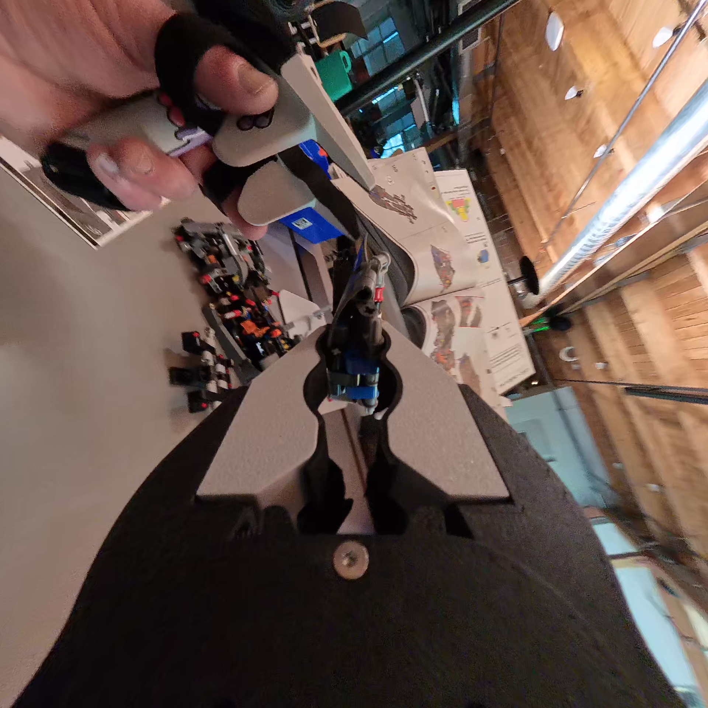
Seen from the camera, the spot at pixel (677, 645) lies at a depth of 4.5 meters.
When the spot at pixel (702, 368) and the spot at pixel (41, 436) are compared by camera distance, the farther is the spot at pixel (702, 368).
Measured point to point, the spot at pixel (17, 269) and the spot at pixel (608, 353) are 6.4 meters apart.
